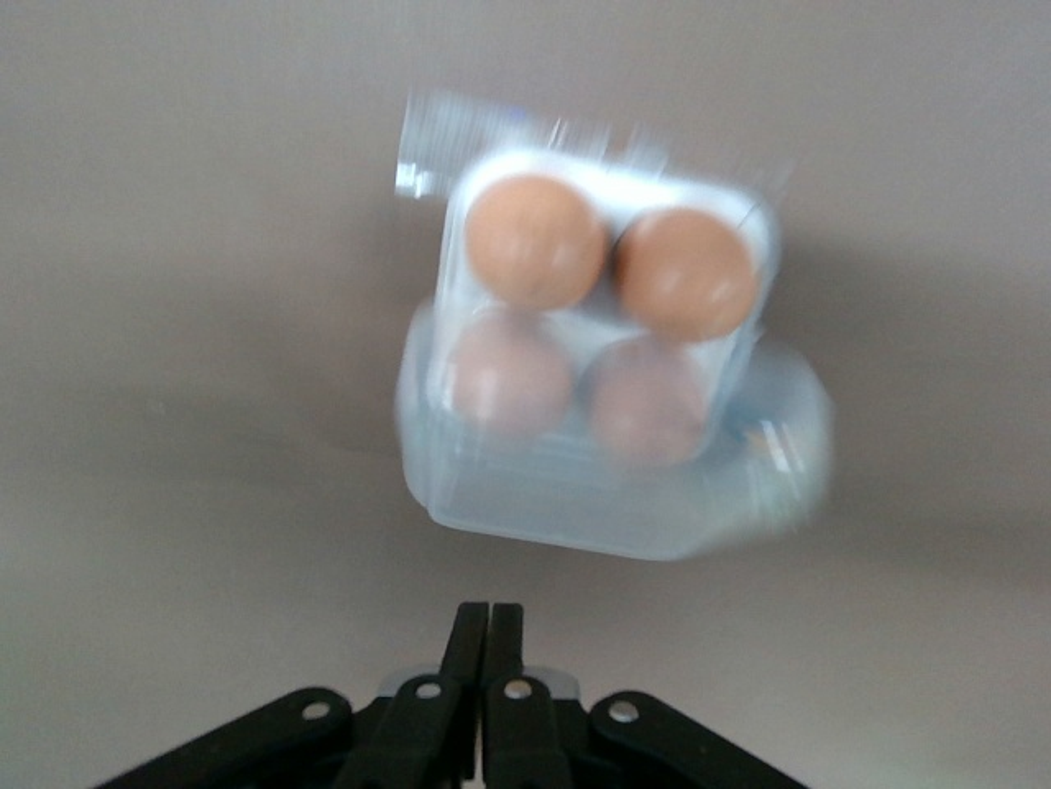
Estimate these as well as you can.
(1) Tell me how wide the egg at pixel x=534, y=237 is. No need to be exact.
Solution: 4 centimetres
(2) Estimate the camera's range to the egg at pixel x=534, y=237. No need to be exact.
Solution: 18 centimetres
